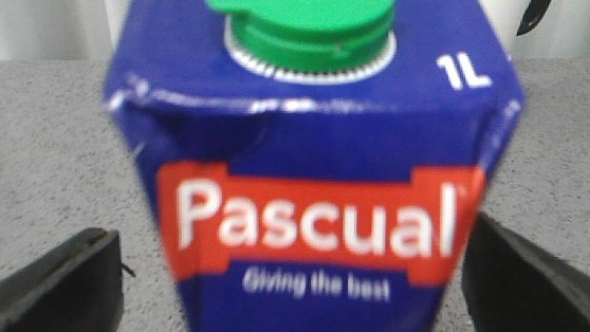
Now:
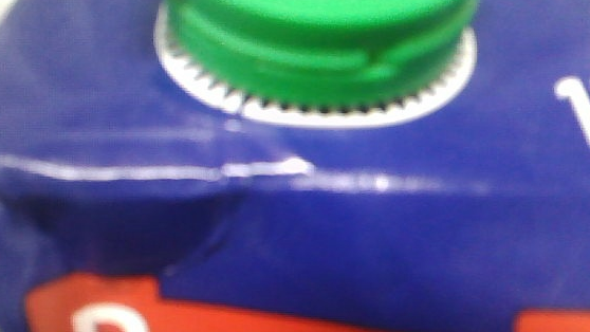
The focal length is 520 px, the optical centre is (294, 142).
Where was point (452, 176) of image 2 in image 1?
moved
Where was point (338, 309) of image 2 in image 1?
moved
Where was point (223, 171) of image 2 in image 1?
moved
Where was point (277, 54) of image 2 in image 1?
moved
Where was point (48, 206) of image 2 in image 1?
moved
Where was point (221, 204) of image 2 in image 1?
moved
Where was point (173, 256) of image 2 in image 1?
moved
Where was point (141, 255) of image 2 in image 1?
moved
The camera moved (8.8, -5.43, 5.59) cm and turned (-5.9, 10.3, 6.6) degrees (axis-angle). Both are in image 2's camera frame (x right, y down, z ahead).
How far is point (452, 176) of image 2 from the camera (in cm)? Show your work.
Same point in image 1: it moved, so can't triangulate
Depth ≈ 3.1 cm
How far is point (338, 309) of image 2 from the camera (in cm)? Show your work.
Same point in image 1: it moved, so can't triangulate
Depth ≈ 3.2 cm
